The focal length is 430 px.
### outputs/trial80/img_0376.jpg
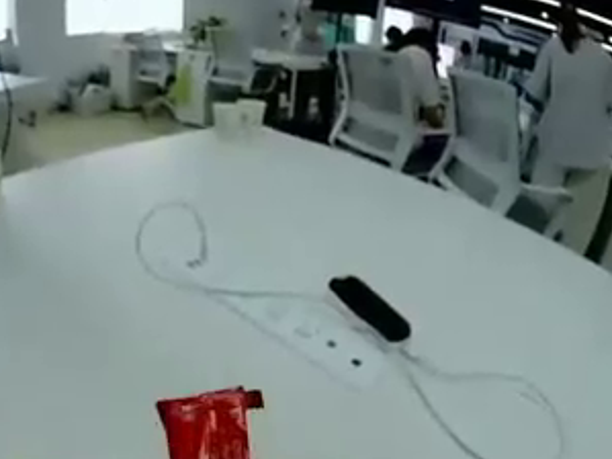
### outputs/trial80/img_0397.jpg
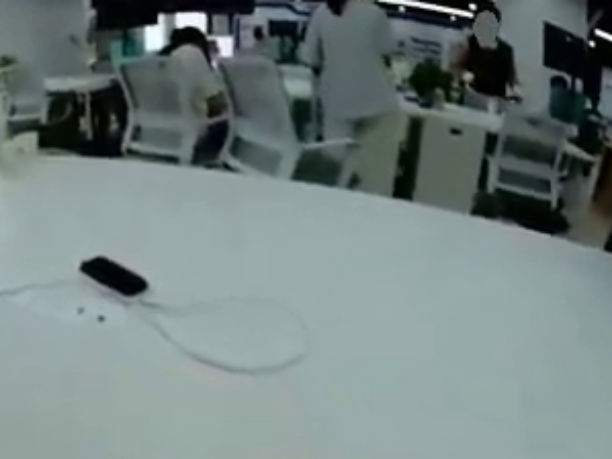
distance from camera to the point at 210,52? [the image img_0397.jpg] 2.076 metres
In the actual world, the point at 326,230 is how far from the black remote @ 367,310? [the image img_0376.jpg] 0.210 metres
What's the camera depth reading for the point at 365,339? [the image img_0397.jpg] 0.485 metres
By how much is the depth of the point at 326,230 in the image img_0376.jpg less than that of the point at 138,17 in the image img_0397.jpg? 2.773 metres
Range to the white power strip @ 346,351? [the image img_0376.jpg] 0.416 metres
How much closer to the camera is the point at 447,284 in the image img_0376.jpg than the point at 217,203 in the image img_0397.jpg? 0.243 metres
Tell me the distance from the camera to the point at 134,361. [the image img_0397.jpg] 0.399 metres
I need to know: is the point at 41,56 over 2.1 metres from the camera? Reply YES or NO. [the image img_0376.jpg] YES
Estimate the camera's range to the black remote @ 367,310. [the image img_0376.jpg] 0.460 metres
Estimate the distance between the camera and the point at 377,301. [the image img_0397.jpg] 0.559 metres
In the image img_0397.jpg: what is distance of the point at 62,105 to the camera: 3.231 metres
